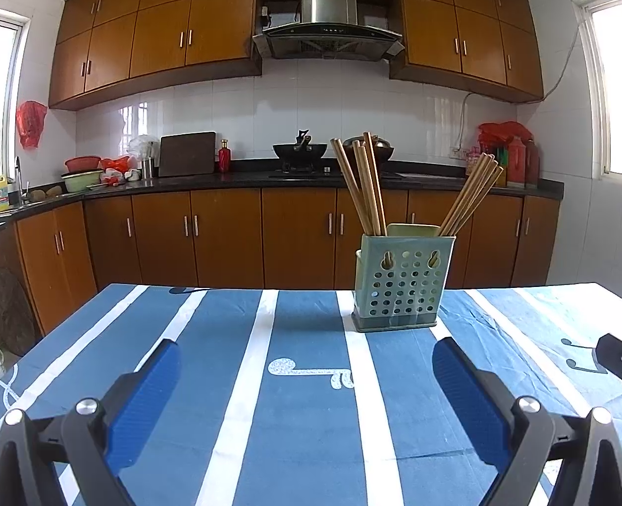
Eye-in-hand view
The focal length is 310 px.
A string stretched from point x=435, y=100 to point x=114, y=280 would measure 254 cm.
The estimated depth of point x=527, y=412 from the camera is 6 cm.
Along the camera's viewing axis, point x=258, y=404 is 29 cm out.
Point x=116, y=66 lies at a distance from point x=364, y=13 of about 178 cm.
